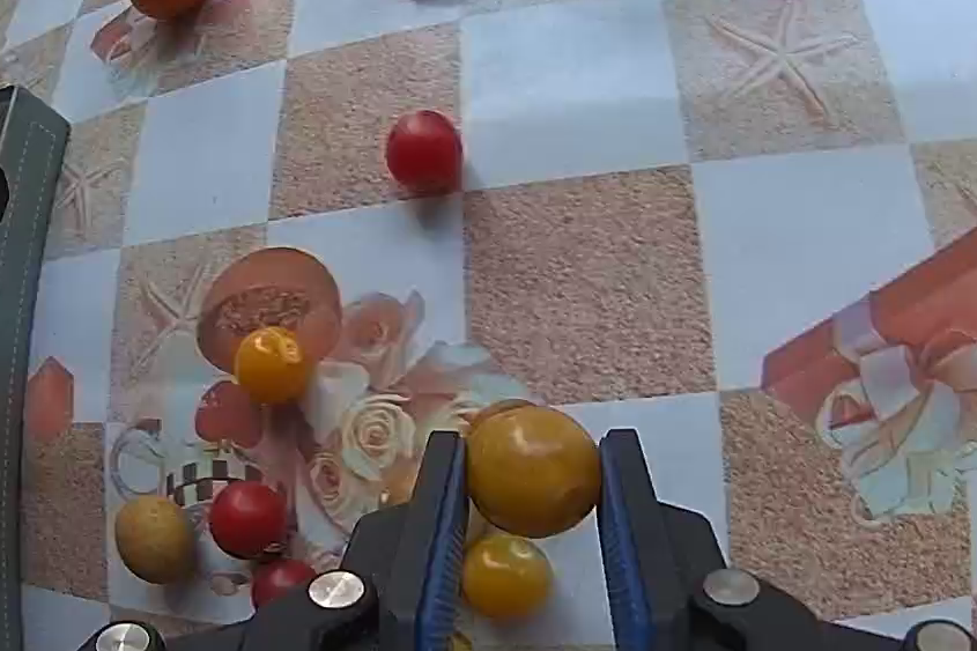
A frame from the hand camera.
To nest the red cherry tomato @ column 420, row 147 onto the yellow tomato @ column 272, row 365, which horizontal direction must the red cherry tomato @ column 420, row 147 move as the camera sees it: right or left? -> Left
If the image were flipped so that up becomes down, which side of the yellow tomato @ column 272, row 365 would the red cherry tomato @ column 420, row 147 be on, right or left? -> Right
